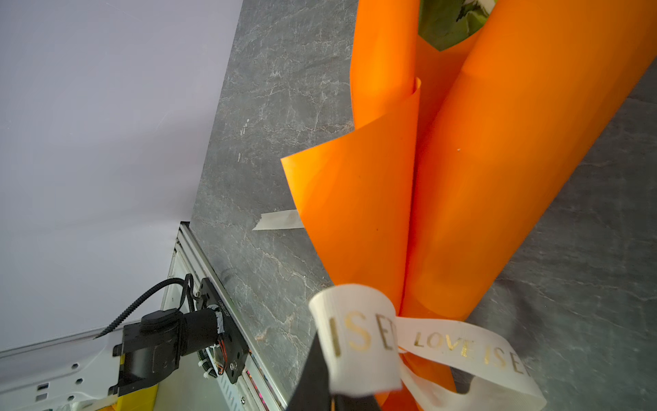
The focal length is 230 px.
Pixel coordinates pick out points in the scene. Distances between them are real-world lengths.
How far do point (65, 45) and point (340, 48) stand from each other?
0.496m

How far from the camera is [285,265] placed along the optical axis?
337 mm

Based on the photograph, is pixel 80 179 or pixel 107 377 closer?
pixel 107 377

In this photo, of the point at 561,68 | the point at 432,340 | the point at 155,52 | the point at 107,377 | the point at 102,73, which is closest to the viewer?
the point at 561,68

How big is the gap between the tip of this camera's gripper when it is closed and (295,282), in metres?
0.239

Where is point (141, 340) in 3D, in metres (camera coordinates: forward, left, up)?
(0.316, 0.262, -0.183)

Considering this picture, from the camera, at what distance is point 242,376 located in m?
0.387

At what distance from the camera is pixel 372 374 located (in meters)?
0.061

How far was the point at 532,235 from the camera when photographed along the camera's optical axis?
0.165 metres

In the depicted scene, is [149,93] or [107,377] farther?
[149,93]

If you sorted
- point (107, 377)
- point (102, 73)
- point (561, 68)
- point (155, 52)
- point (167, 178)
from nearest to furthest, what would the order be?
point (561, 68) → point (107, 377) → point (102, 73) → point (155, 52) → point (167, 178)

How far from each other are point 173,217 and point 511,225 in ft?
2.368

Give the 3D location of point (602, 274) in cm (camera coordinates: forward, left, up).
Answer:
(14.2, -16.7, -4.5)

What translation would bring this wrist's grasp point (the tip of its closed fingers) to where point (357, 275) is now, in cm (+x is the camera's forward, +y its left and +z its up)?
(3.2, -1.5, 1.1)

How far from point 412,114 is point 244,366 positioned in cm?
44.8

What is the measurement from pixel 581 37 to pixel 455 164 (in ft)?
0.210

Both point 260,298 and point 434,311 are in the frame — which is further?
point 260,298

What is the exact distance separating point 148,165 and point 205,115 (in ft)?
0.562

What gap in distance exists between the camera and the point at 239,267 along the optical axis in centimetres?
42.0

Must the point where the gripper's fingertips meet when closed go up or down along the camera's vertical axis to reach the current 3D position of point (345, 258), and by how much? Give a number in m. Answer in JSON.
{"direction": "up", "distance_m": 0.021}

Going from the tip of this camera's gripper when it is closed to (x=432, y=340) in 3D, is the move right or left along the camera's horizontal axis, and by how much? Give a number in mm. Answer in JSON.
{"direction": "right", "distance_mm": 57}

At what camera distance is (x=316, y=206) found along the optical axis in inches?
4.18

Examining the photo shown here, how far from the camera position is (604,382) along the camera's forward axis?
0.454ft

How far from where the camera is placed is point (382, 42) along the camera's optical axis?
0.129 m

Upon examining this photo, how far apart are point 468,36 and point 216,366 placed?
0.588 meters

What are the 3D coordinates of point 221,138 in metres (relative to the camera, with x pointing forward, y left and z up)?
(0.515, 0.247, 0.125)

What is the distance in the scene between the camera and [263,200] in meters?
0.389
